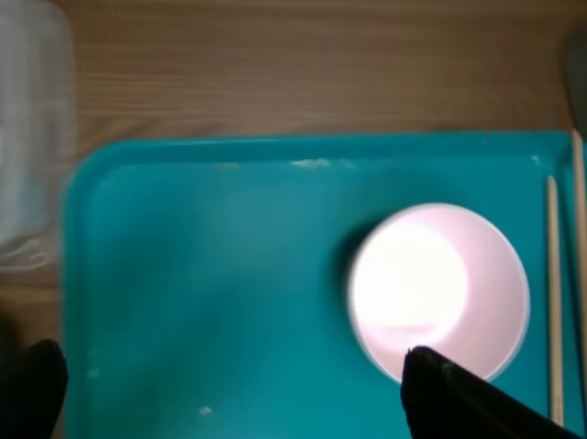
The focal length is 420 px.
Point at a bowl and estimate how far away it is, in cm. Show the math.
Location: (437, 292)
Edges: (347, 293), (527, 291)
Apparent span = sqrt((527 - 347)^2 + (293 - 291)^2) = 180 px
Real span: about 13.0 cm
Depth = focal length * real span / apparent span = 420 * 13.0 / 180 = 30.3 cm
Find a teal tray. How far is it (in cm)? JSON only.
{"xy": [218, 225], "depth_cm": 30.7}
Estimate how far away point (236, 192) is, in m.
0.310
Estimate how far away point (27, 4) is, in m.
0.299
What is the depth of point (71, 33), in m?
0.309
